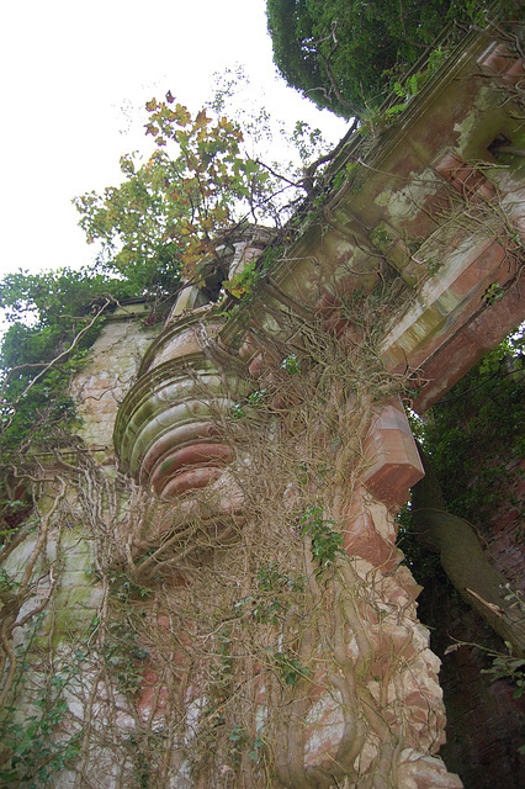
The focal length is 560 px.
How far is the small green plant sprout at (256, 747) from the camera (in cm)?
285.4
